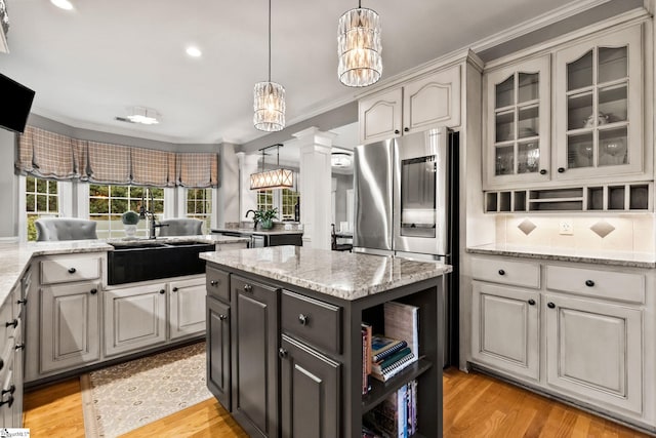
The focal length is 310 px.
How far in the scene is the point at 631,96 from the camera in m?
1.87

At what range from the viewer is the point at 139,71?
3.13m

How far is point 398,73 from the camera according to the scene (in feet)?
10.1

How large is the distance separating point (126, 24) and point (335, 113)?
7.54ft

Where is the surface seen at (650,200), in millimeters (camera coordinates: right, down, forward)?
(1923, -110, 1874)

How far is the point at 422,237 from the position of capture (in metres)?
2.46

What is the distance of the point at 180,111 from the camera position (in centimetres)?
433

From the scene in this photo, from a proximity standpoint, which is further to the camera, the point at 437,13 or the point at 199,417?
the point at 437,13

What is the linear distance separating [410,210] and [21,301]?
245 centimetres

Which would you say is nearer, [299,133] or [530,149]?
[530,149]

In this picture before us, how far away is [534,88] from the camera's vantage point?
2262 millimetres

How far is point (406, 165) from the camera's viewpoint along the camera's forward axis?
2.56 metres

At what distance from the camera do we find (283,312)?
128 centimetres

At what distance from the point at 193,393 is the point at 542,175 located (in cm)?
281

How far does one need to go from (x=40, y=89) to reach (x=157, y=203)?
2.46 metres

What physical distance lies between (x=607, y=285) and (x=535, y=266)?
36 centimetres

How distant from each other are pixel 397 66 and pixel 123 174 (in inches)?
184

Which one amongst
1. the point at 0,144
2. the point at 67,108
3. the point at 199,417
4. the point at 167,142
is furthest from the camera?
the point at 167,142

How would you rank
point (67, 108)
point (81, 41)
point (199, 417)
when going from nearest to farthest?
point (199, 417) → point (81, 41) → point (67, 108)

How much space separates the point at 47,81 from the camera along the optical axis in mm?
3367

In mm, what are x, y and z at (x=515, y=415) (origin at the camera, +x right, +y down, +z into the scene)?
(1095, 1152, 1839)

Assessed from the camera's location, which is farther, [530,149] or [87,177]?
[87,177]

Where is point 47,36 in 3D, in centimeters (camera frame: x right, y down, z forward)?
(-225, -146, 252)
